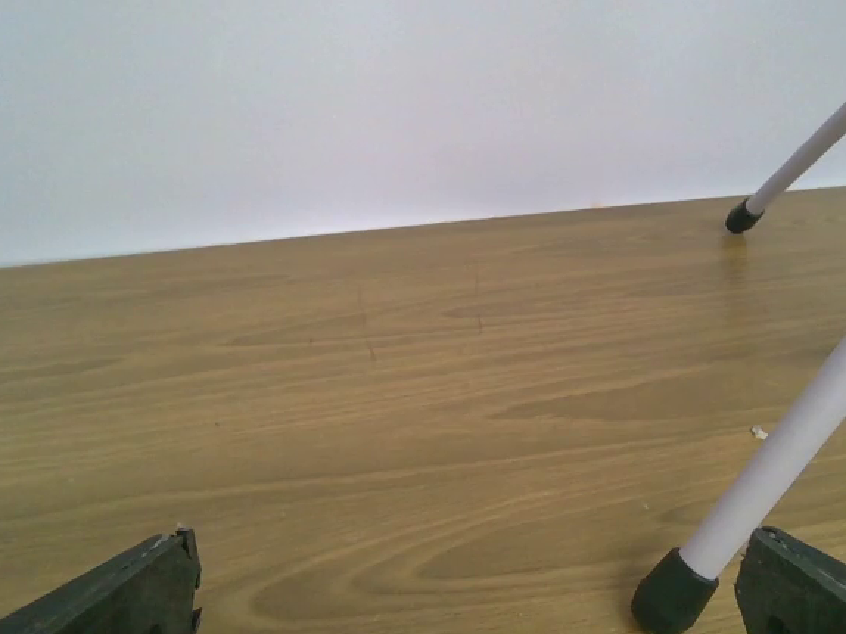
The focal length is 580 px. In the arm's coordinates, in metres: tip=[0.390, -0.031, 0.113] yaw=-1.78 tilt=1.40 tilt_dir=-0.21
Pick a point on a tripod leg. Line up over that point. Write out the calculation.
Tripod leg: at (817, 429)
Where the gripper would land: below the picture
Error right in the picture ~ 0.100 m
Error up in the picture ~ 0.064 m
Picture right, in the arm's axes = (cos(yaw), sin(yaw)) = (cos(-1.78), sin(-1.78)) = (-0.208, -0.978)
Picture up, in the arm's axes = (-sin(yaw), cos(yaw)) = (0.978, -0.208)
Move = error right * picture right + error up * picture up = 0.100 * (-0.208, -0.978) + 0.064 * (0.978, -0.208) = (0.042, -0.111) m
Goal = tip + move = (0.390, -0.031) + (0.042, -0.111) = (0.432, -0.142) m
Distance to move = sqrt(0.042**2 + (-0.111)**2) = 0.119 m
Lined up before the move (within 0.02 m)? 0.119 >= 0.02, so no
